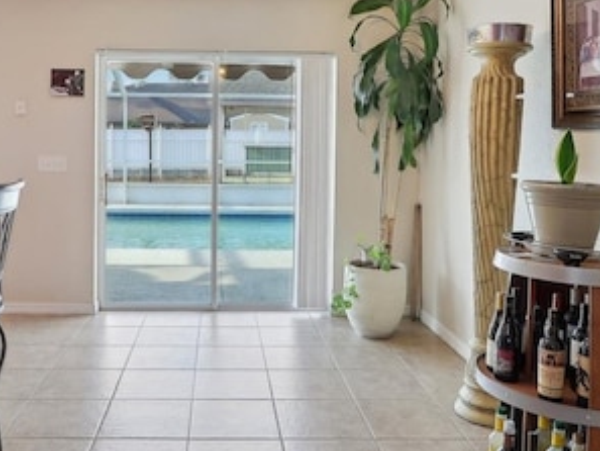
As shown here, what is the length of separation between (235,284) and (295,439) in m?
2.98

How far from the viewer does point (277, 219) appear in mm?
9499

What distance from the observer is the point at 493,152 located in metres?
2.69

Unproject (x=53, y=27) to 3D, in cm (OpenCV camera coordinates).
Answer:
(-179, -144, 408)

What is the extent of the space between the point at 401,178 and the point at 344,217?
1.64ft

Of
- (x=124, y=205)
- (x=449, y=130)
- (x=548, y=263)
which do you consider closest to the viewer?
(x=548, y=263)

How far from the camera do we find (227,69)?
4.39 meters

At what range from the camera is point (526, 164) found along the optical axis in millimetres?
2939

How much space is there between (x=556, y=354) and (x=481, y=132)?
3.50 ft

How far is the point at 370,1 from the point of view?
382 centimetres

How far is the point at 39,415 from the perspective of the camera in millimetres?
2723

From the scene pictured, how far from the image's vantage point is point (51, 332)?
3.91m

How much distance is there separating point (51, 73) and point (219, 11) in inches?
51.3

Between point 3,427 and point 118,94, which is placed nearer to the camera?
point 3,427

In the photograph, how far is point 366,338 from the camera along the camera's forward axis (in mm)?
4045

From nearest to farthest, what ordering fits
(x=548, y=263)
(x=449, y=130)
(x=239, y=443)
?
(x=548, y=263)
(x=239, y=443)
(x=449, y=130)

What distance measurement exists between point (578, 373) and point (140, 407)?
1.88m

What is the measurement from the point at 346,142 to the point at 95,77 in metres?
1.89

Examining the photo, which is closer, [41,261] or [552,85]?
[552,85]

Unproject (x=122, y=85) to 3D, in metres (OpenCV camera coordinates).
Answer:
(-1.41, -1.11, 4.54)

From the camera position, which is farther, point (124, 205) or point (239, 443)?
point (124, 205)

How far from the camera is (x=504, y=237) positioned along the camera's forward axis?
264cm

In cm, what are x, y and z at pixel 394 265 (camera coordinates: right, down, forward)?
(61, 25, 410)
